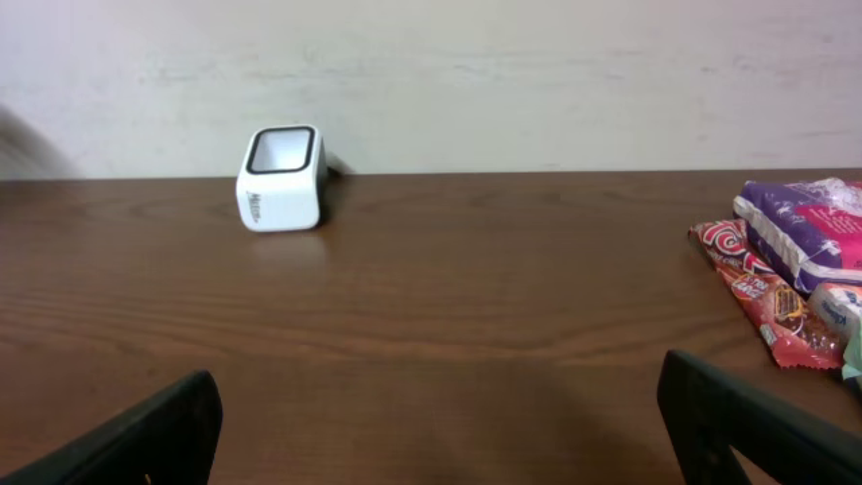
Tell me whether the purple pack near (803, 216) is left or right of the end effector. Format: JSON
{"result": "right"}
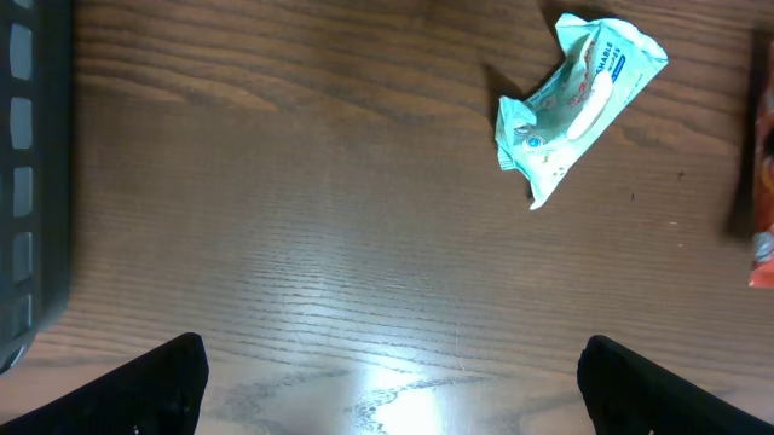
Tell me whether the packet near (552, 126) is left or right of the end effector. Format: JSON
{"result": "right"}
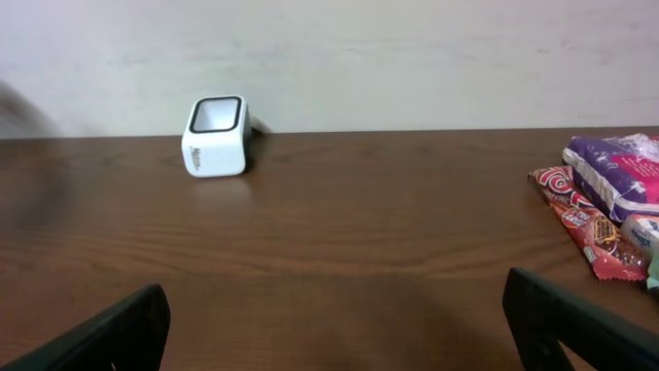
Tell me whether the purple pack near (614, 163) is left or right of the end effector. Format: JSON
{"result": "right"}
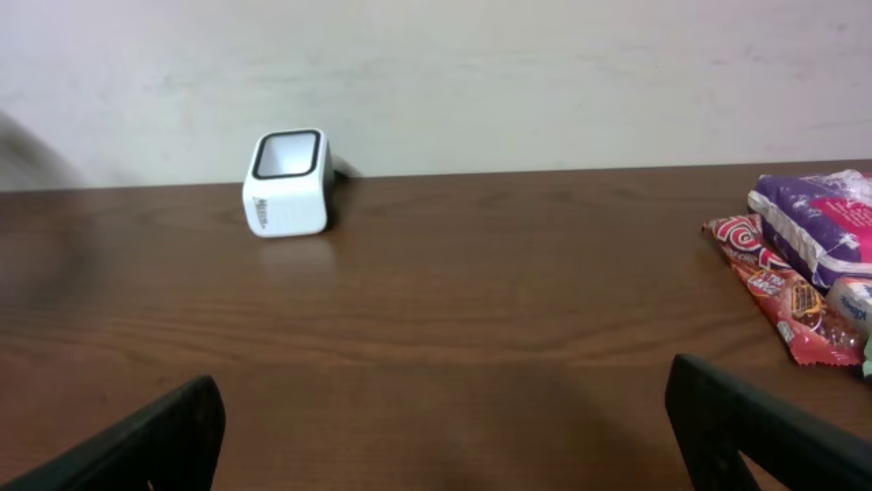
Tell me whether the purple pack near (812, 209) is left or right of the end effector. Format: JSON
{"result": "right"}
